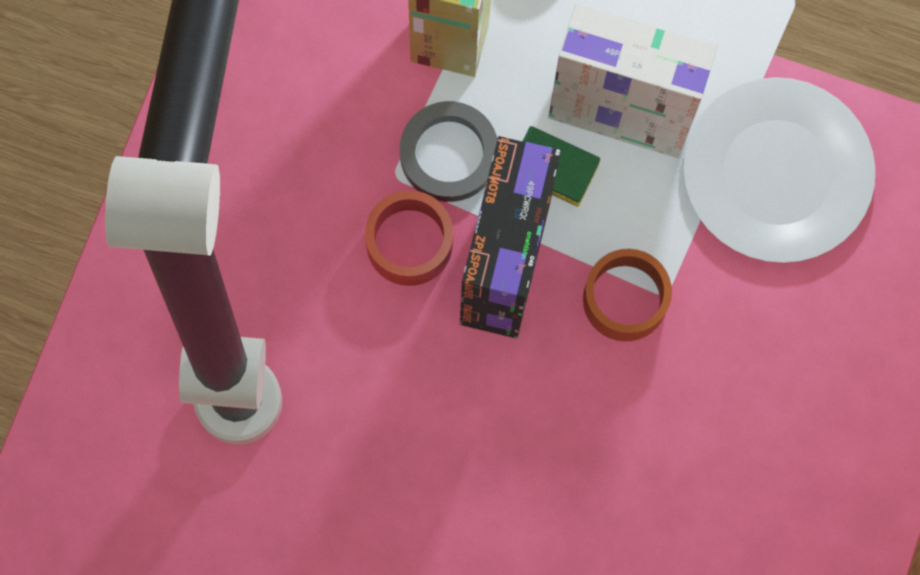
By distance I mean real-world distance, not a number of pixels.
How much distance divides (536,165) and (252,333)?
391 millimetres

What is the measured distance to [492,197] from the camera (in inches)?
86.33

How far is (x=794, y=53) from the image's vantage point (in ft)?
10.904

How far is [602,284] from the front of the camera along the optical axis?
2.392 m

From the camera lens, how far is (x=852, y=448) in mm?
2355

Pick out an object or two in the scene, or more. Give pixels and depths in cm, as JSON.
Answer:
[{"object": "plate", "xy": [779, 169], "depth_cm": 241.8}]

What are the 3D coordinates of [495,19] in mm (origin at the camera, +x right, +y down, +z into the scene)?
(40, -303, 2458)

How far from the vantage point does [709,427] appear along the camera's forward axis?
2.358 metres

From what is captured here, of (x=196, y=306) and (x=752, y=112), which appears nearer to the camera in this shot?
(x=196, y=306)

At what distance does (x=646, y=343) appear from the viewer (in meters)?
2.378

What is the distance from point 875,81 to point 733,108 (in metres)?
0.956

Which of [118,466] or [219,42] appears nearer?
[219,42]

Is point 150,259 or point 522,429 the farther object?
point 522,429

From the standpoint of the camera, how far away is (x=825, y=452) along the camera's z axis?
7.722 ft

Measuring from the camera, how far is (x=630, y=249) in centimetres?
235.1

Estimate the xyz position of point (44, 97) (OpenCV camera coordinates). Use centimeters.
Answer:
(-62.9, -28.8, 329.6)

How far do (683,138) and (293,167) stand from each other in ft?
1.418

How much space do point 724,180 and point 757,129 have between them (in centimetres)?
7.1
